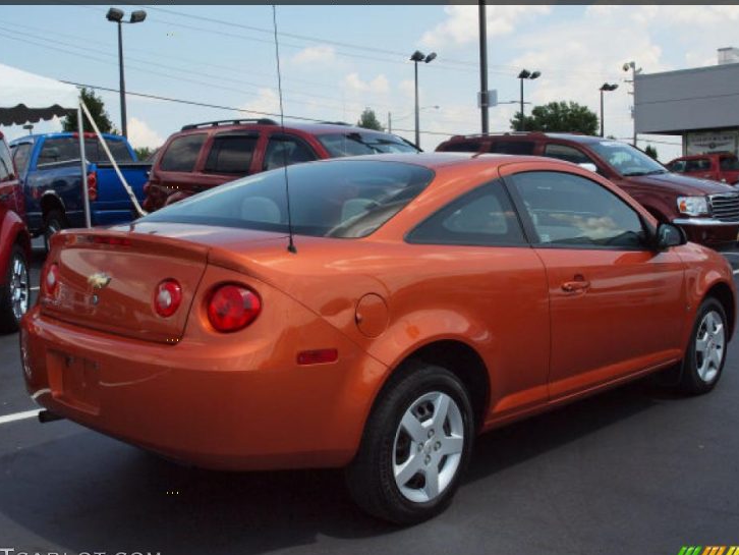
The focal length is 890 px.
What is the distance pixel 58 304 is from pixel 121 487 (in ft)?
2.96

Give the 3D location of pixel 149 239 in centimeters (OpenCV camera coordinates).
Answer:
(-87, -15, 352)

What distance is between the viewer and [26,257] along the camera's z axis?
27.7ft

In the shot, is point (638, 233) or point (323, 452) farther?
point (638, 233)

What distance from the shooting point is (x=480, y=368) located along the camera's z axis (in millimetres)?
3909

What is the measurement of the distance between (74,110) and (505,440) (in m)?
8.05

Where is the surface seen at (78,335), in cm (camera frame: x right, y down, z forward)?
(-117, 23, 358)

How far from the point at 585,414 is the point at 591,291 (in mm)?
1120

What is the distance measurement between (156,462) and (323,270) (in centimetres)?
164

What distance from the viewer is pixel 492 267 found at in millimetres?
3965

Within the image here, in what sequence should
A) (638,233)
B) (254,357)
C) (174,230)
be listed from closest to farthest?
(254,357)
(174,230)
(638,233)

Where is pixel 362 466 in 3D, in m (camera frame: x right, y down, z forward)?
(-0.03, 0.73, 3.44)

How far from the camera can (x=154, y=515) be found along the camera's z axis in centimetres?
374

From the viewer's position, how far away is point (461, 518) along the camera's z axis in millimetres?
3718

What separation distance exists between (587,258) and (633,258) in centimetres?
45

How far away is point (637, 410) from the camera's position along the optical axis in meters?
5.34

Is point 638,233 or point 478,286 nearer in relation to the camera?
point 478,286

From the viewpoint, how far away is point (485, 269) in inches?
155

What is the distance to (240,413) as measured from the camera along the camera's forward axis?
3.13 metres

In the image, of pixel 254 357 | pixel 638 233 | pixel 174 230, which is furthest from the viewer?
pixel 638 233

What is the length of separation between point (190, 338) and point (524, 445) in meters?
2.18

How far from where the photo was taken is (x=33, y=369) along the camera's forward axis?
3.82 metres

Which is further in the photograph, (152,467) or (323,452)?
(152,467)
